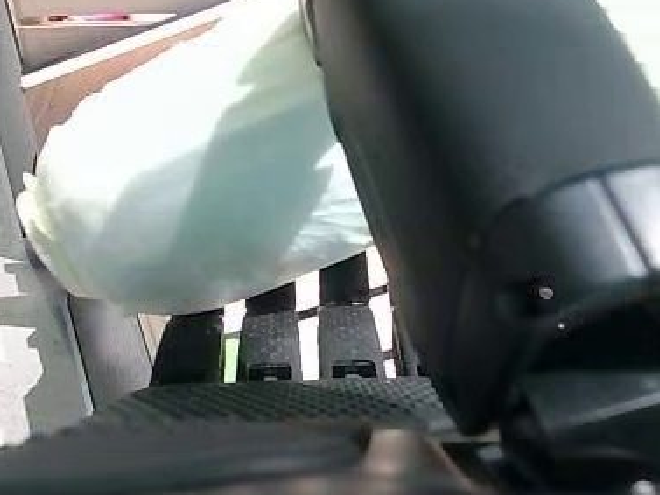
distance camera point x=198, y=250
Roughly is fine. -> 0.12 m
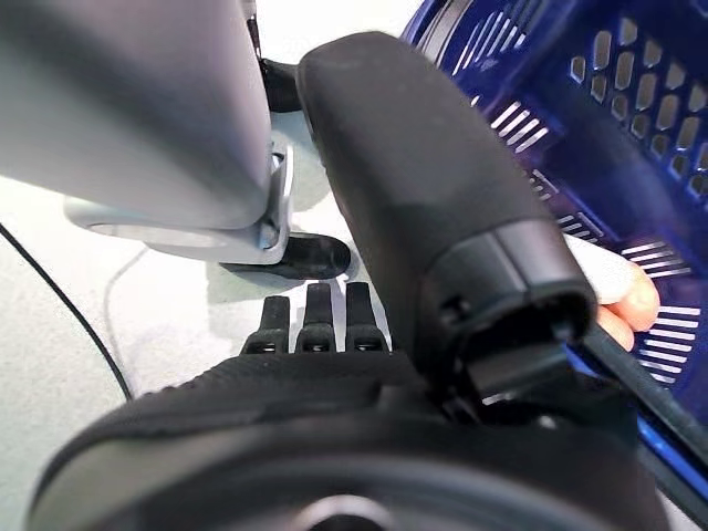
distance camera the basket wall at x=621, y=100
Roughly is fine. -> 0.31 m
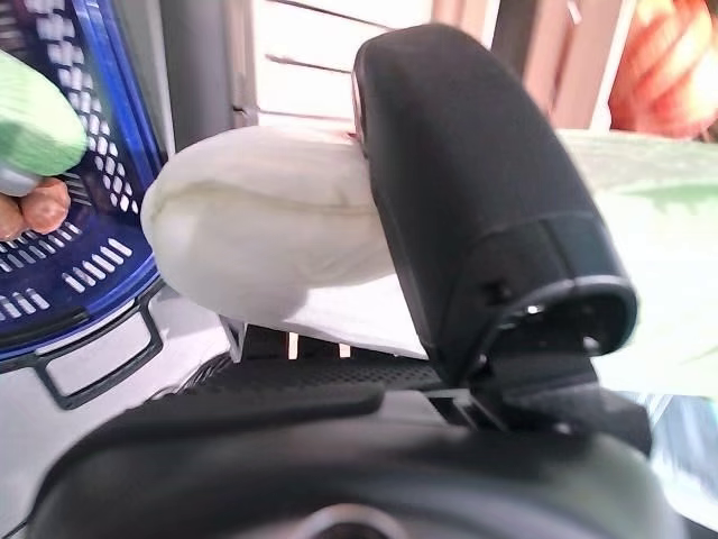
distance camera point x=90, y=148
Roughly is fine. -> 0.47 m
